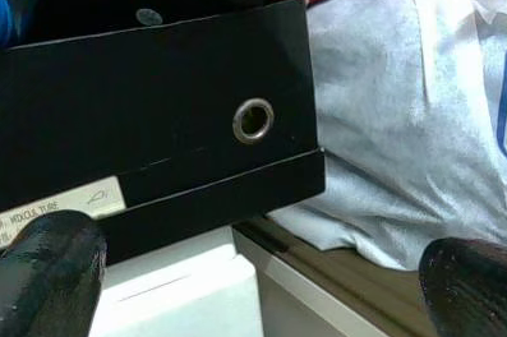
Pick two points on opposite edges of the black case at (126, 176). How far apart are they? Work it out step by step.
Physical size ≈ 11.8 cm
Edge pixels: (102, 34), (140, 253)
Size in the image = sqrt((140 - 102)^2 + (253 - 34)^2) = 222 px
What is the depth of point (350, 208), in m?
0.394
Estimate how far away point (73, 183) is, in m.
0.264
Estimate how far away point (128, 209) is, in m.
0.282
